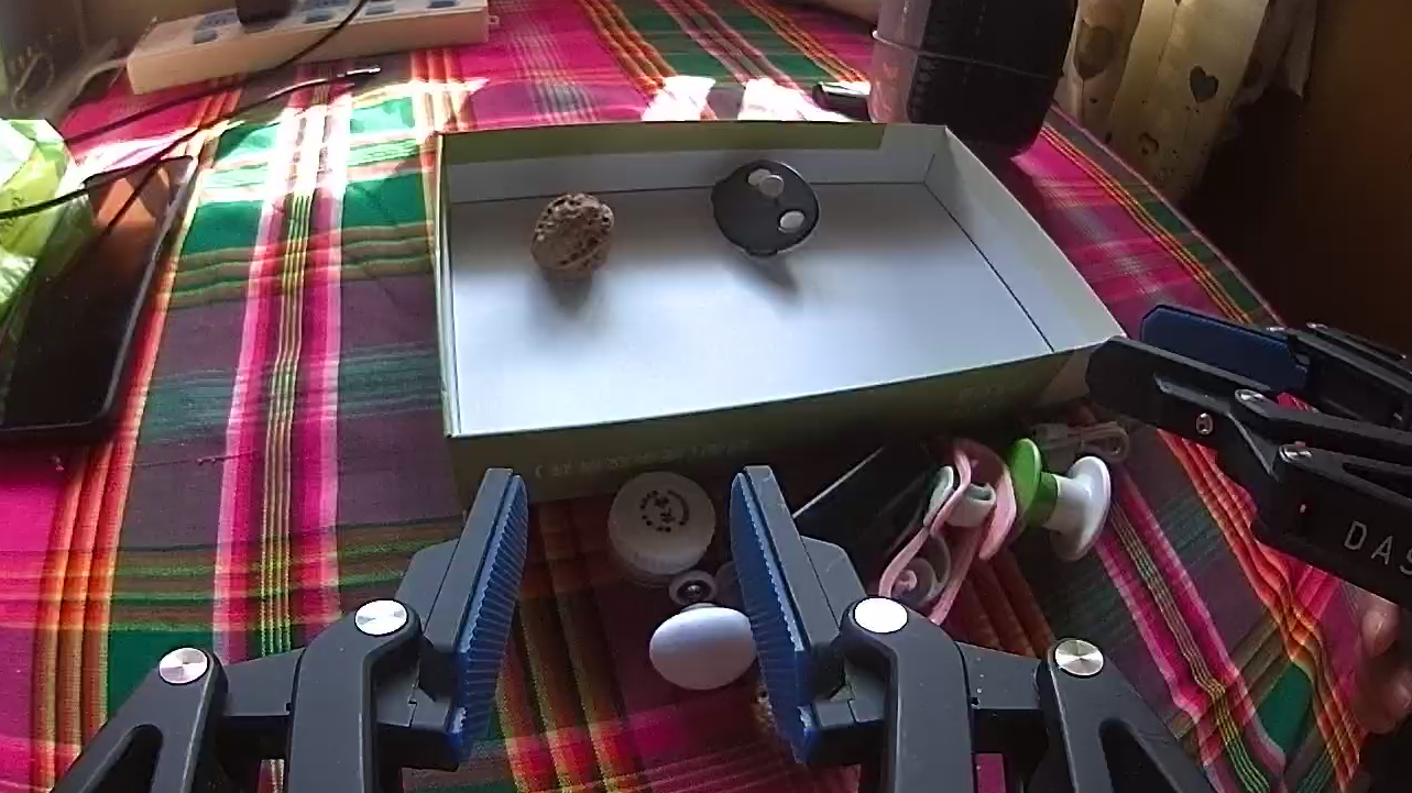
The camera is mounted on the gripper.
When a scanner sweeps this picture from top to bottom, does it reach the round white cap at column 660, row 522 later than the brown walnut?
yes
Once the photo is flipped left to right, which side of the frame holds the shallow open box at column 1003, row 249, left or right?
left
